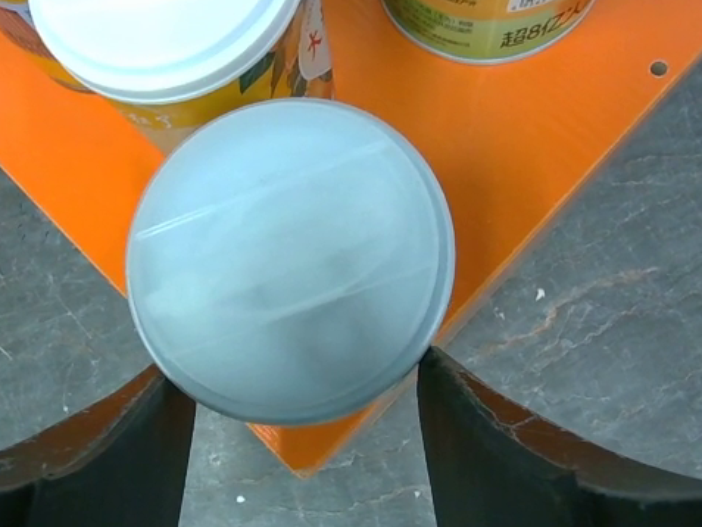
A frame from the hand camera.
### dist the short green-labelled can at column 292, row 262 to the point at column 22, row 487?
~6.0 centimetres

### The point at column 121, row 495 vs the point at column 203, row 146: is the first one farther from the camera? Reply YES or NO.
NO

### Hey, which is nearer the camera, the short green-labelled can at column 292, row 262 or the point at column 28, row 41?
the short green-labelled can at column 292, row 262

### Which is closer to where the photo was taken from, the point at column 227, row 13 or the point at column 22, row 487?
the point at column 22, row 487

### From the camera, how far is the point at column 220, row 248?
~11.1 centimetres

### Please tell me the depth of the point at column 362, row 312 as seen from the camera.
~10.6 centimetres

